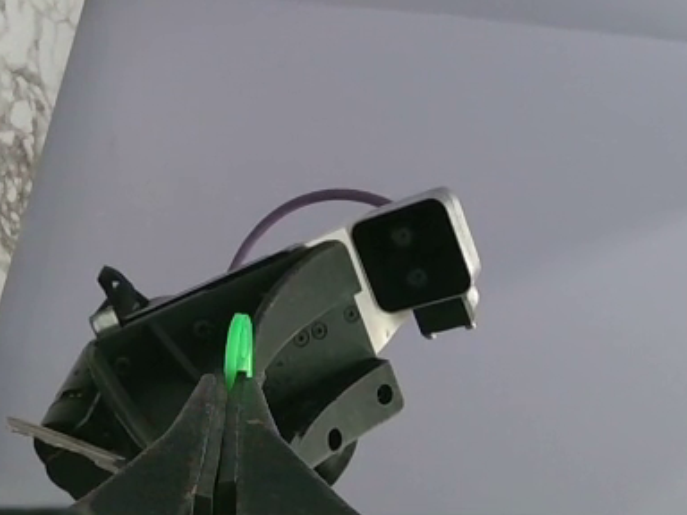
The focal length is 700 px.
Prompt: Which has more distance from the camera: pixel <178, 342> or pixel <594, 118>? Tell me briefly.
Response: Ranking pixel <594, 118> and pixel <178, 342> by depth, the farther comes out as pixel <594, 118>.

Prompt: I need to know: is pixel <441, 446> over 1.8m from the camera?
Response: No

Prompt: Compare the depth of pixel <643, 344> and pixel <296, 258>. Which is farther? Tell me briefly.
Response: For pixel <643, 344> versus pixel <296, 258>, the deeper object is pixel <643, 344>.

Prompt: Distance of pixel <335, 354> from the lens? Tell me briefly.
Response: The depth of pixel <335, 354> is 0.266m.

